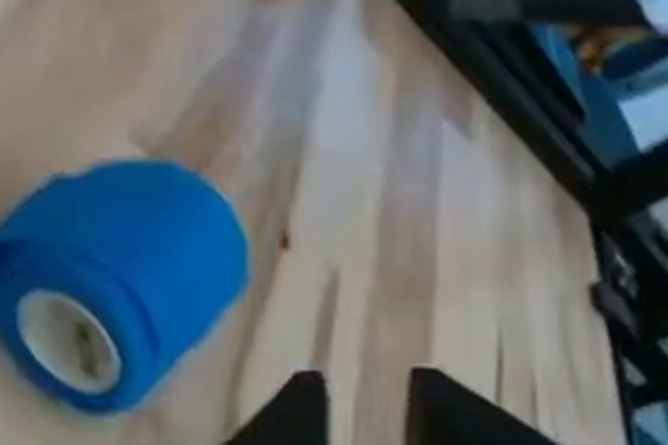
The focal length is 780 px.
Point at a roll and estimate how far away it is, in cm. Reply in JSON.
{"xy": [113, 259], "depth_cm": 18.6}
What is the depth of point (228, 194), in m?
0.305
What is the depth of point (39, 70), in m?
0.263
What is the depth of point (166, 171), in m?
0.215
